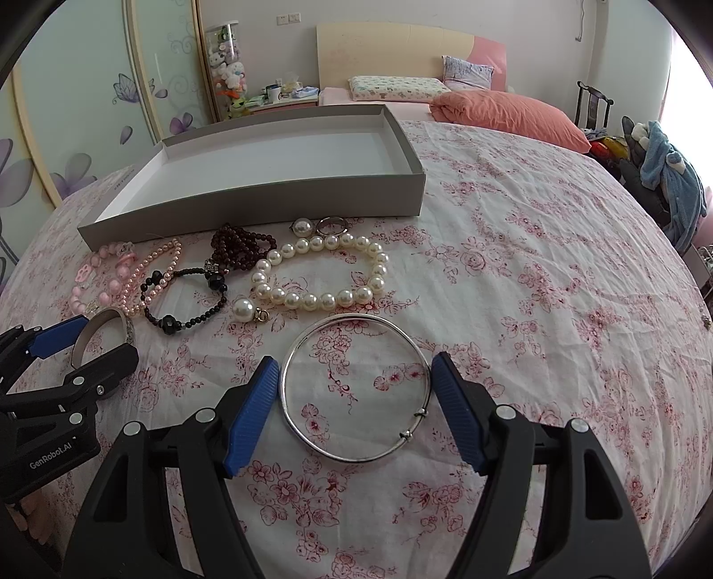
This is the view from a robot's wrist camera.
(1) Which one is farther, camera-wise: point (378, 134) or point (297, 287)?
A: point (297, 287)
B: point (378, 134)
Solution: B
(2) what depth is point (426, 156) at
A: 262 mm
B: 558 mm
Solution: A
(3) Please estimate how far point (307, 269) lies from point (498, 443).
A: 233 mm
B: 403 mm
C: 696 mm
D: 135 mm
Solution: D
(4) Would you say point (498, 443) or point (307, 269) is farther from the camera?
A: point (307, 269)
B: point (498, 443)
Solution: A
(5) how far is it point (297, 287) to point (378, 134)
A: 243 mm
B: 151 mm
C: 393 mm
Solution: A
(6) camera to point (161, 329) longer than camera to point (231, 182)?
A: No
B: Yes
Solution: A
